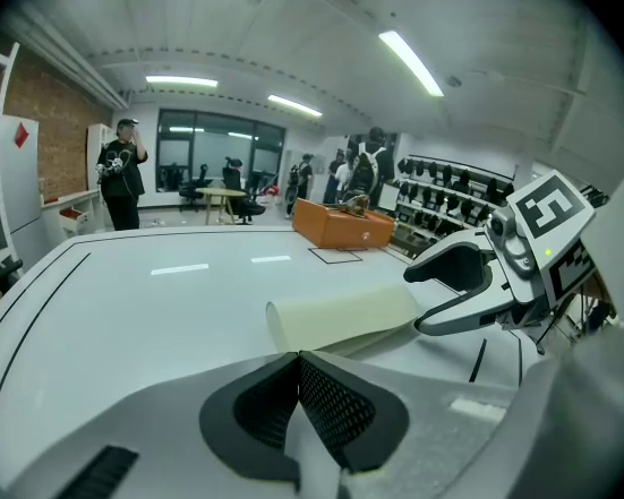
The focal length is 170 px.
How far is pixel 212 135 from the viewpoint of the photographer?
3.550 metres

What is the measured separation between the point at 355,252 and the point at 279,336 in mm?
292

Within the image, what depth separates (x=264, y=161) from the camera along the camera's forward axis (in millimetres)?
4512

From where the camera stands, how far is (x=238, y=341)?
4.69 inches

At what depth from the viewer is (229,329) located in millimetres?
127

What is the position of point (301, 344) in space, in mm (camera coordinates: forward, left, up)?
(104, 6, -63)

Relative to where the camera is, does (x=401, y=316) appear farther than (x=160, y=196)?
No

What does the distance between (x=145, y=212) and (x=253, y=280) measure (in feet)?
15.771

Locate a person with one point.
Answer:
[121,171]

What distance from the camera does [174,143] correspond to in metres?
3.130

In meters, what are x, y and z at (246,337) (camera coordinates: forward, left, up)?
(0.125, 0.054, -0.073)

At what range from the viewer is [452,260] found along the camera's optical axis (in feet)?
0.581

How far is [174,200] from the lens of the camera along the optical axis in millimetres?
3564

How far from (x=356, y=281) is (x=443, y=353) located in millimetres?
152

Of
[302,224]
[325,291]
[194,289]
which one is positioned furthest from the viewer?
[302,224]

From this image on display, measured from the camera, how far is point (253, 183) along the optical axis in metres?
4.611

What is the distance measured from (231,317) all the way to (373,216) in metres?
0.474

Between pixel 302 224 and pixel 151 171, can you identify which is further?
pixel 151 171
